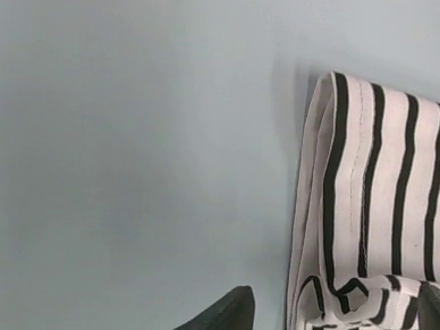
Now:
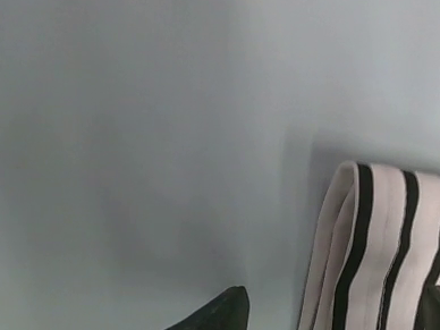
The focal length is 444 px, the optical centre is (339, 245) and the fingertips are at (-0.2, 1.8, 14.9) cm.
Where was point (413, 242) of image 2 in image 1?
[384, 142]
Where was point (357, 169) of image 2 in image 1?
[335, 78]
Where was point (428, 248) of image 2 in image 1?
[397, 149]
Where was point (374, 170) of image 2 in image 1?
[347, 80]
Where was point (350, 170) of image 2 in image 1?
[329, 81]
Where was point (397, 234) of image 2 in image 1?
[370, 133]
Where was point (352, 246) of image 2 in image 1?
[333, 143]
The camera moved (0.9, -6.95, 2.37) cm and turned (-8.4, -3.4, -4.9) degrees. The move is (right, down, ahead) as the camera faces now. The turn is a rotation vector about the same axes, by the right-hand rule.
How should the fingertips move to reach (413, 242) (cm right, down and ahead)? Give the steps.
Same point in image 1: (384, 142)
Lens distortion: small
With the camera's turn undone = (384, 142) rotated by (8.4, 3.4, 4.9) degrees = (426, 75)
Disparity in y = 75 - 242 = -167 px
Pixels from centre = 75 - 245 = -170 px
Depth = (focal length * move down - pixels from centre * move ahead) / disparity = (444 * (-6.95) - (-170) * 2.37) / (-167) = (-3085.8 - (-402.9)) / (-167) = -2682.9 / (-167) = 16.1 cm
Right of the camera = (x - centre x) * depth / focal length = (413 - 339) * 16.1 / 444 = 2.7 cm
Down from the camera = (y - centre y) * depth / focal length = (242 - 245) * 16.1 / 444 = -0.1 cm
Offset = (right, down, depth) - fingertips = (2.7, -0.1, 16.1) - (-0.2, 1.8, 14.9) = (2.9, -1.9, 1.2) cm
Would closing now pinch that exact spot? no
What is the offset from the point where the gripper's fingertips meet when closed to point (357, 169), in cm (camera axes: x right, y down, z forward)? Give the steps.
Same point in image 1: (335, 78)
Lens distortion: small
With the camera's turn undone = (335, 78) rotated by (8.4, 3.4, 4.9) degrees = (380, 0)
Disparity in y = 0 - 169 = -169 px
Pixels from centre = 0 - 245 = -245 px
Depth = (focal length * move down - pixels from centre * move ahead) / disparity = (444 * (-6.95) - (-245) * 2.37) / (-169) = (-3085.8 - (-580.65)) / (-169) = -2505.15 / (-169) = 14.8 cm
Right of the camera = (x - centre x) * depth / focal length = (357 - 339) * 14.8 / 444 = 0.6 cm
Down from the camera = (y - centre y) * depth / focal length = (169 - 245) * 14.8 / 444 = -2.5 cm
Offset = (right, down, depth) - fingertips = (0.6, -2.5, 14.8) - (-0.2, 1.8, 14.9) = (0.8, -4.3, -0.1) cm
Would closing now pinch that exact spot? no
